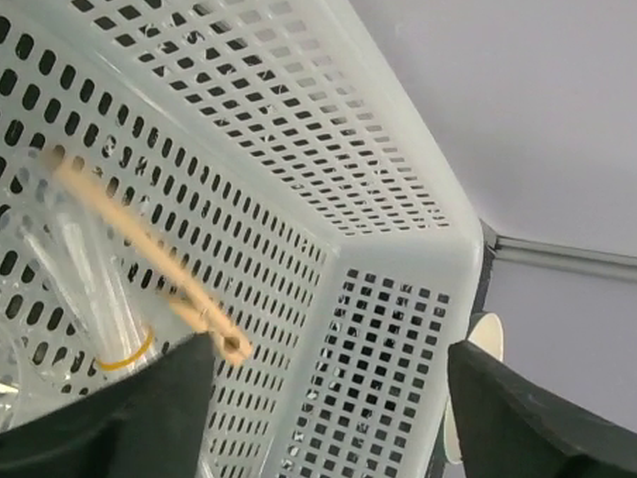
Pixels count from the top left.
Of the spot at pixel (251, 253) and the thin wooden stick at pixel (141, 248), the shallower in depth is the thin wooden stick at pixel (141, 248).
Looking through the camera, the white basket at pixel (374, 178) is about 32.1 centimetres away.
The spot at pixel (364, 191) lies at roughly 33.7 centimetres from the camera.
